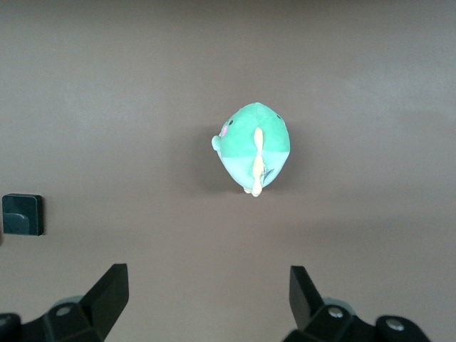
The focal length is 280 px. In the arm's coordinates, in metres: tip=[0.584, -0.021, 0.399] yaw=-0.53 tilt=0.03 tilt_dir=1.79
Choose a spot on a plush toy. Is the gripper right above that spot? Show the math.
Plush toy: pixel (251, 145)
Going straight down, the gripper lands at: (226, 182)
Gap right in the image: about 0.038 m
Gap up in the image: about 0.074 m
Image right, in the arm's axes = (cos(yaw), sin(yaw)) = (cos(-0.53), sin(-0.53)) = (0.863, -0.506)
Image up, in the arm's axes = (-sin(yaw), cos(yaw)) = (0.506, 0.863)
Move = gap right * image right + gap up * image up = 0.038 * (0.863, -0.506) + 0.074 * (0.506, 0.863) = (0.070, 0.045) m
New position = tip + move = (0.584, -0.021) + (0.070, 0.045) = (0.654, 0.024) m
Distance to move = sqrt(0.070^2 + 0.045^2) = 0.083 m
Lined up (within 0.02 m)? 0.083 >= 0.02, so no
